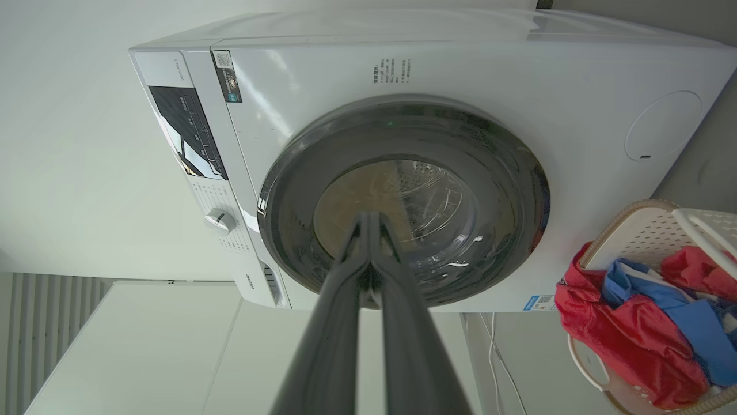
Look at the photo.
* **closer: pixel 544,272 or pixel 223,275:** pixel 544,272
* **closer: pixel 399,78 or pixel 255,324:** pixel 399,78
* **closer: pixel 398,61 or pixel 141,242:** pixel 398,61
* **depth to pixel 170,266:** 1.5 m
